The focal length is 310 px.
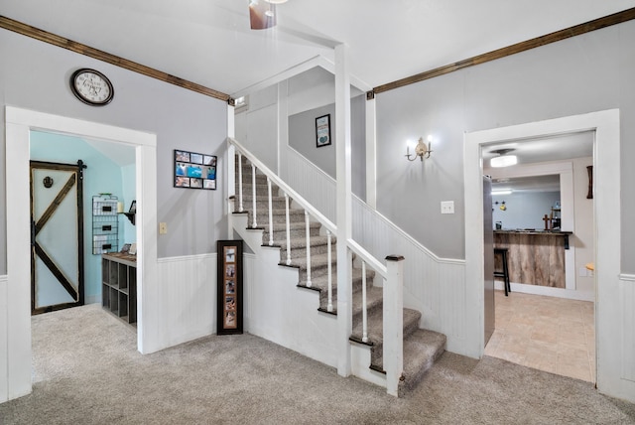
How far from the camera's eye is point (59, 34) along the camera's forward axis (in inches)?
91.5

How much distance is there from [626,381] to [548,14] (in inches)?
104

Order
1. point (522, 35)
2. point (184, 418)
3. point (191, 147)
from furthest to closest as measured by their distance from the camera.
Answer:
point (191, 147) → point (522, 35) → point (184, 418)

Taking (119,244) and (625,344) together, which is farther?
(119,244)

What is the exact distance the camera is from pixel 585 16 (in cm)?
220

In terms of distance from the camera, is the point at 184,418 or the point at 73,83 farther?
the point at 73,83

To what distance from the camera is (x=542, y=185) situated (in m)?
7.84

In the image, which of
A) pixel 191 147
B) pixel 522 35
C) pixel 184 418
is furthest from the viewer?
pixel 191 147

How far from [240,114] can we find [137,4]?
3.37 m

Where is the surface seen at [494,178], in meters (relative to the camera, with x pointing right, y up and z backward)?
(3.69, 0.71, -6.39)

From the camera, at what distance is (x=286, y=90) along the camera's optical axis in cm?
465

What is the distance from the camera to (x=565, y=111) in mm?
2381

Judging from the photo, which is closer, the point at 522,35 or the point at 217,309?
the point at 522,35

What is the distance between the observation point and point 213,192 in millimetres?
3404

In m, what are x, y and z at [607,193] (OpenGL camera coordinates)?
(2.08, 0.14, -2.20)

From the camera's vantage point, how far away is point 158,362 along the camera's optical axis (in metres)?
2.69

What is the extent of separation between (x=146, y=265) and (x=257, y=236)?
1.06 metres

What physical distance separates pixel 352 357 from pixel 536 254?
4.66m

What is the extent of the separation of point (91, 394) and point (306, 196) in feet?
9.95

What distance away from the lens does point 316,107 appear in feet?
14.1

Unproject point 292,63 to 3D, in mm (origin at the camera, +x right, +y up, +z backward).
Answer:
(-236, 1392, -2863)

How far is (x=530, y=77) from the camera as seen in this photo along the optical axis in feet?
8.27

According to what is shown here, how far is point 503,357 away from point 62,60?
448cm
